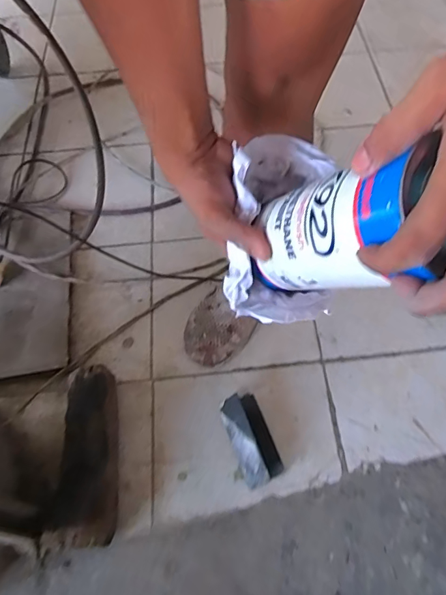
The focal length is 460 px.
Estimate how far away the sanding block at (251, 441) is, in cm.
72.9
